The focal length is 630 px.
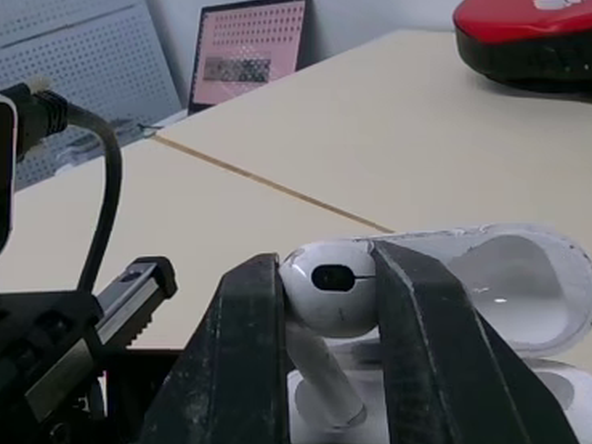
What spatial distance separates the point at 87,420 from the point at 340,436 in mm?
65

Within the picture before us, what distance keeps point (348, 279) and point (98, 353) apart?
0.242 feet

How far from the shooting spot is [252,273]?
8.6 centimetres

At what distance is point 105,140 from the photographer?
6.88 inches

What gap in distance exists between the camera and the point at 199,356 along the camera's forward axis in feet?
0.233

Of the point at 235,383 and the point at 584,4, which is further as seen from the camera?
the point at 584,4

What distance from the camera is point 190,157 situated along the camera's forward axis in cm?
59.6

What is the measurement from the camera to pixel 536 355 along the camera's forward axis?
0.103 m

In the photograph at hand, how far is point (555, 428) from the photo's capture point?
6.4cm

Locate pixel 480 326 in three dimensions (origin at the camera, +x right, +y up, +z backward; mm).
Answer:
(22, -12, -74)

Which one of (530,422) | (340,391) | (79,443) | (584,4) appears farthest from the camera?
(584,4)

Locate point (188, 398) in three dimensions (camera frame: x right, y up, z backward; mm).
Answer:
(-11, -19, -66)

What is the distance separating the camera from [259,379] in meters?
0.066

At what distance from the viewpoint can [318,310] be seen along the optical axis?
9.2 centimetres

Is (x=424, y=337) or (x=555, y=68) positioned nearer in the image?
(x=424, y=337)

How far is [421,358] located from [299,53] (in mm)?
935

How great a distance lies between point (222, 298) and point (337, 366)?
3.1cm

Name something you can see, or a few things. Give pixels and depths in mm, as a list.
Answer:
- case (530, 303): 102 mm
- white earbud (336, 289): 92 mm
